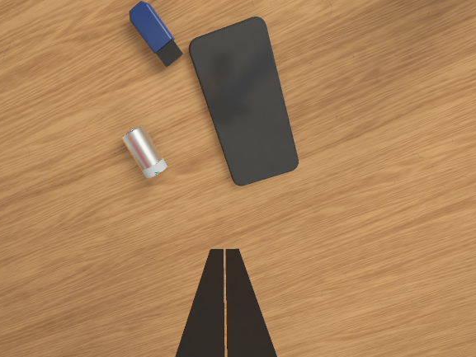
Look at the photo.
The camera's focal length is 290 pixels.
Operator: Which side would I find the point at <299, 98> on relative to my fingers, left or right? Use a full sentence.
Robot: Relative to the end effector, the point at <299, 98> falls on the right.
Operator: Along the approach direction, how far is the battery past the fingertips? Use a full sentence.
Robot: Looking down the gripper's axis, the fingertips are behind the battery by 18.3 cm.
Operator: In the approach direction, what's the distance between the fingertips and the plug? Use a full sentence.
Robot: The forward distance from the fingertips along the tool axis to the plug is 19.8 cm.
Operator: Is moving up or moving down in the wrist cam view what aims the gripper at the phone? Use a full sentence.
Robot: Pointing the TCP at the phone means moving it in the image up.
Operator: How far forward until the jaws are level with the point at <363, 81>? Use a full sentence.
Robot: Only counting the approach direction, the point at <363, 81> is forward of the fingertip plane by 21.2 cm.
Operator: What is the remaining forward travel for the fingers to reach the phone? Use a full sentence.
Robot: Moving straight along its axis, the tool tip reaches the level of the phone after 20.3 cm.
Operator: how far up or down should you move the gripper, in its own frame, to line up on the plug? Use a full sentence.
Robot: In the gripper's frame, the plug's up/down displacement from the approach line is 9.6 cm up.
